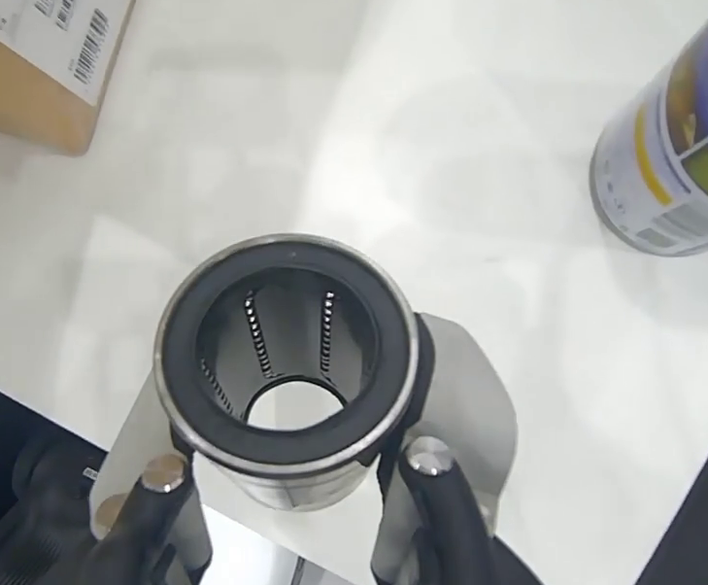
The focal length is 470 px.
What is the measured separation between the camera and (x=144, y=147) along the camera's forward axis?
0.764 feet

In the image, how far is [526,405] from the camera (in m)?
0.201

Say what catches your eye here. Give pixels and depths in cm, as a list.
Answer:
- metal linear bearing (288, 373): 13.7 cm

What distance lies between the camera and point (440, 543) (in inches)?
2.81

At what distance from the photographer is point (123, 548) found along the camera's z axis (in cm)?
6.7

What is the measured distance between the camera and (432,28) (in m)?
0.216

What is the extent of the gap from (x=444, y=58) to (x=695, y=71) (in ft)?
0.359

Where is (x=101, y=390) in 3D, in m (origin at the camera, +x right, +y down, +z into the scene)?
(-0.136, 0.051, 0.229)

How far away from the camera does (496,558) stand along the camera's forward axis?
2.84 inches

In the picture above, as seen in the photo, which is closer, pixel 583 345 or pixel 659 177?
pixel 659 177

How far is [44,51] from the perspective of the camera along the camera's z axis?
193 mm

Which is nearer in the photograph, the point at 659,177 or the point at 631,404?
the point at 659,177

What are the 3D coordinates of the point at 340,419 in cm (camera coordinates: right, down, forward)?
(-0.3, 2.3, 8.4)

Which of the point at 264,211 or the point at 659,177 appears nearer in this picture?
the point at 659,177

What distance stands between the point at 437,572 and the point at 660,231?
155mm

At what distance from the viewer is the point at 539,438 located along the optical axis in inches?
7.84

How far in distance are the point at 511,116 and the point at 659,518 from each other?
180mm

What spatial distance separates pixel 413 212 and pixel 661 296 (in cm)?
10.7
